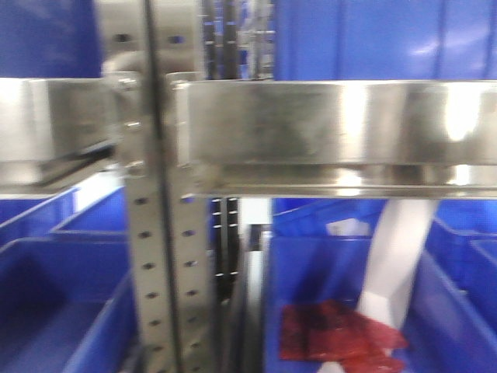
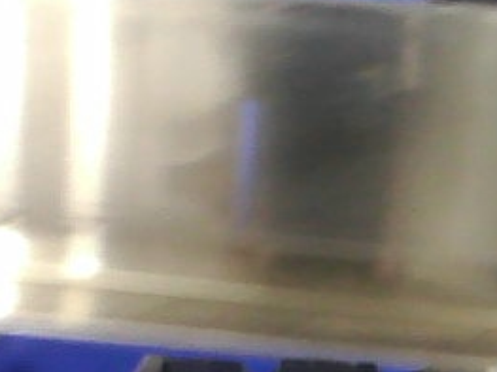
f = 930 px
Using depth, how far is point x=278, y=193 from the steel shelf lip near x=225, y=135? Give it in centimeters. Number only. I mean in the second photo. 2.1
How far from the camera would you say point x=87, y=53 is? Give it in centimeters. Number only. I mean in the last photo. 24.3
